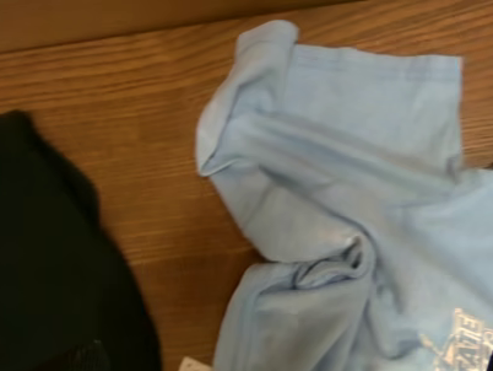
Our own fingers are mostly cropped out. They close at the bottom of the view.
Counting only the direction the gripper points, the T-shirt located at (447, 262) is ahead of the jaw tips by 16 cm.
Distance from the claw tips to the black garment located at (30, 327) is estimated at 26 cm.
The left-right offset of the T-shirt located at (447, 262) with respect to the end effector is 10 cm right.
